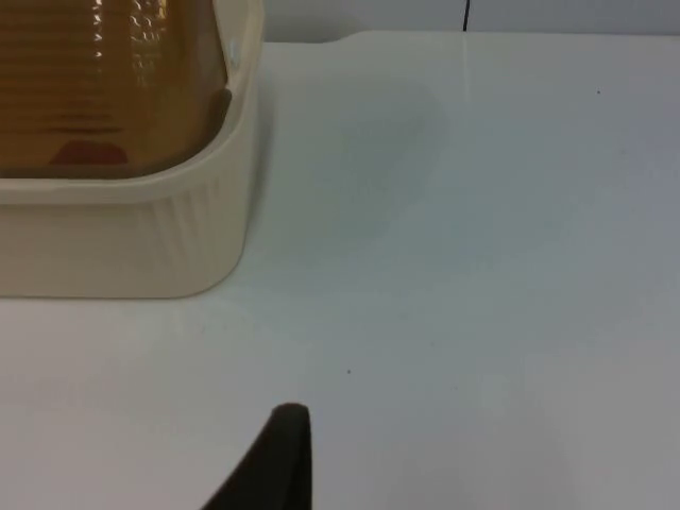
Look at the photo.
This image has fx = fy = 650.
Prompt: What depth does the camera see the lid at (107,86) at, in centimetres? Just the number.
Response: 36.2

Prompt: Find the distance between pixel (208,193) and the camera. Measure in centimetres. Just the number.
Response: 40.7

Prompt: Pixel (483,275) vs pixel (625,457), which is nearer the lens?
Response: pixel (625,457)

Prompt: is pixel (389,341) behind pixel (79,123) depth-wise
Yes or no?
Response: yes

Prompt: Not the pixel distance, the real one: how far is pixel (483,275) from pixel (548,44), in centimetres? Just the number.
Response: 34.5

